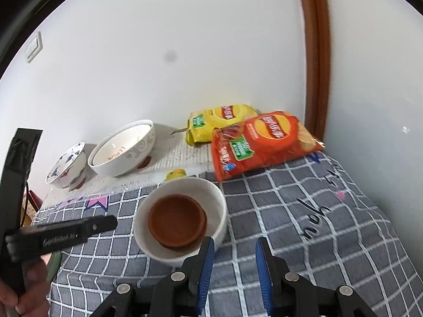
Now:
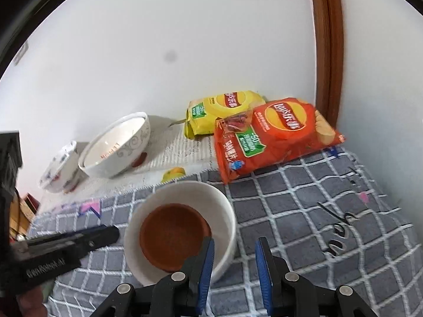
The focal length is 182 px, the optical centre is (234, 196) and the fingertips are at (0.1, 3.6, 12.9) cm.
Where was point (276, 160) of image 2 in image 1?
[263, 164]
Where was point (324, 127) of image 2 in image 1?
[306, 136]
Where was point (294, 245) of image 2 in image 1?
[275, 231]
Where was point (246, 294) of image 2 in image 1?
[234, 268]
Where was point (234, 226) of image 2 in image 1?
[225, 215]
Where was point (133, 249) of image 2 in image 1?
[140, 231]
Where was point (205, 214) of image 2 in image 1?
[202, 203]
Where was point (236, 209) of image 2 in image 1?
[227, 202]
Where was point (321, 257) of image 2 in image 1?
[298, 239]
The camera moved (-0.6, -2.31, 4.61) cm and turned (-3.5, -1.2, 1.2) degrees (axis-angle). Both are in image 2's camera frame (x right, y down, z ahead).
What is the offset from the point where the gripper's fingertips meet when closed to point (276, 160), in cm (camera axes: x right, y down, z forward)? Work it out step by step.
Match in image 1: (263, 164)
Lens distortion: small
Without the rotation = (263, 164) rotated by (3.5, 1.2, -1.2) degrees = (267, 152)
Shift in x = 267 − 276 = -9 px, too small to triangulate
Estimated depth ≈ 24.4 cm
Right of the camera ≈ 5.8 cm
Down from the camera ≈ -5.0 cm
From the fingertips = (right, down, depth) − fingertips = (5.8, -5.0, 24.4) − (0.1, 3.6, 12.9) = (5.7, -8.6, 11.5) cm
Between the fingers? no
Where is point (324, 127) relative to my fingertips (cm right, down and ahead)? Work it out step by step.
Match in image 1: (306, 136)
Lens distortion: too large to triangulate
Estimated depth ≈ 23.9 cm
Right of the camera ≈ 13.7 cm
Down from the camera ≈ -10.6 cm
From the fingertips = (right, down, depth) − fingertips = (13.7, -10.6, 23.9) − (0.1, 3.6, 12.9) = (13.6, -14.2, 11.0) cm
Between the fingers? no
